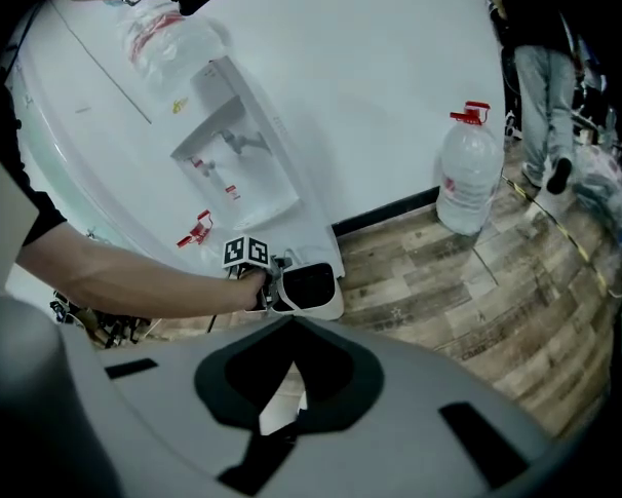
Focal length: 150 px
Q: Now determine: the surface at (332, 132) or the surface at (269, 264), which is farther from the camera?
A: surface at (332, 132)
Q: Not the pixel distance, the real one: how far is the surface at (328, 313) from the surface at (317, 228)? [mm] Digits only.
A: 313
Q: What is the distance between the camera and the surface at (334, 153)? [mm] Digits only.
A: 549
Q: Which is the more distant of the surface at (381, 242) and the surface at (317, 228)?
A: surface at (381, 242)
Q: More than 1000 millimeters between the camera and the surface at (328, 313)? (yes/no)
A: no
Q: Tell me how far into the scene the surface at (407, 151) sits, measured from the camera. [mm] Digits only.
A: 542
